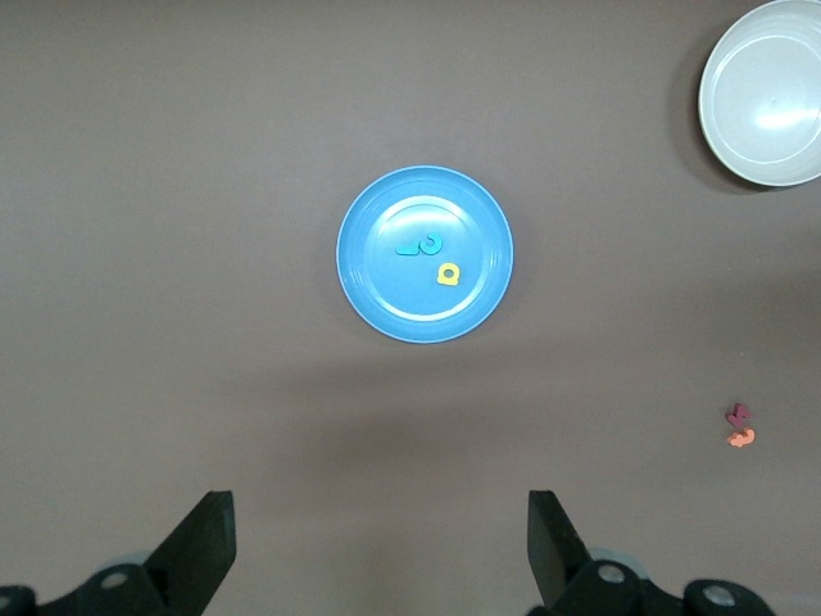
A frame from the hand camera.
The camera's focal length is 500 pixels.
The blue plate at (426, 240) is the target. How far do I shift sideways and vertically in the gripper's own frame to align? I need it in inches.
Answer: In the gripper frame, pointing the fingers straight at the blue plate at (426, 240) calls for a shift of 0.9 inches right and 4.3 inches up.
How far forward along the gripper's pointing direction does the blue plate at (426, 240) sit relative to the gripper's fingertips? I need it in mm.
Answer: I'd say 417 millimeters.
